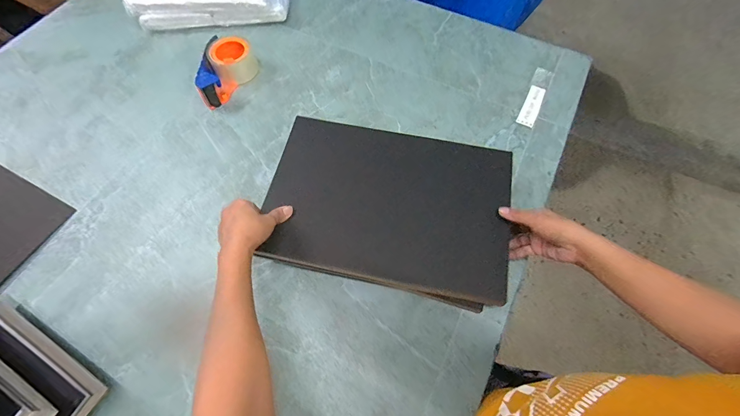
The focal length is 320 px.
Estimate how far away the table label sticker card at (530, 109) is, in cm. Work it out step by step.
Opposite edges: (539, 87), (523, 125)
True size ≈ 8.2 cm
Apparent size = √((539 - 523)² + (125 - 87)²) = 41 px
Depth = focal length · true size / apparent size = 320 · 8.2 / 41 = 64.0 cm
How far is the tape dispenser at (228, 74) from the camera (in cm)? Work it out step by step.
Opposite edges: (197, 90), (248, 43)
True size ≈ 14.2 cm
Apparent size = √((248 - 197)² + (90 - 43)²) = 69 px
Depth = focal length · true size / apparent size = 320 · 14.2 / 69 = 65.9 cm
